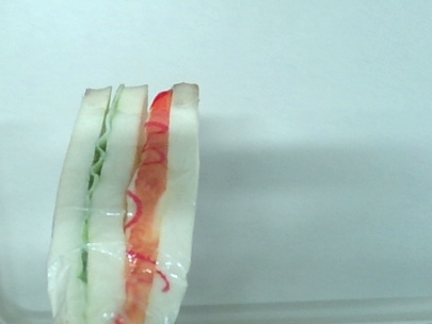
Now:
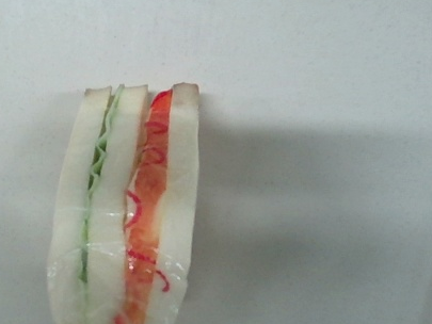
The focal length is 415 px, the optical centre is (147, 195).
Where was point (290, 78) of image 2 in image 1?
[358, 43]
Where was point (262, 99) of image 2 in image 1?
[339, 60]
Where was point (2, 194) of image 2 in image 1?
hidden
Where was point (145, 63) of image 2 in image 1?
[256, 42]
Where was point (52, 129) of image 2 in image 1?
hidden
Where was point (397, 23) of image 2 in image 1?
out of view
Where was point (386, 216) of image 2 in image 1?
out of view
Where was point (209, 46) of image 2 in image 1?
[301, 26]
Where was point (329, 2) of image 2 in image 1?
out of view
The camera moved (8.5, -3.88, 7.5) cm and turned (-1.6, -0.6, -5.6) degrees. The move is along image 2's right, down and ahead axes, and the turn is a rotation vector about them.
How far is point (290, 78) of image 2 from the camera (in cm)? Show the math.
Same point in image 1: (358, 43)
Lens distortion: small
Corrected for the turn = (358, 43) rotated by (1.6, 0.6, 5.6) degrees = (380, 51)
Shift in x = 380 - 290 = 90 px
Pixels from centre = 380 - 147 = 233 px
Depth = (focal length · move right - pixels from centre · move ahead) / shift = (415 · 8.5 - 233 · 7.5) / 90 = (3527.5 - 1747.5) / 90 = 1780 / 90 = 19.8 cm
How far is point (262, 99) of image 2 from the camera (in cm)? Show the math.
Same point in image 1: (339, 60)
Lens distortion: small
Corrected for the turn = (339, 60) rotated by (1.6, 0.6, 5.6) degrees = (359, 66)
Shift in x = 359 - 262 = 97 px
Pixels from centre = 359 - 147 = 212 px
Depth = (focal length · move right - pixels from centre · move ahead) / shift = (415 · 8.5 - 212 · 7.5) / 97 = (3527.5 - 1590) / 97 = 1937.5 / 97 = 20.0 cm
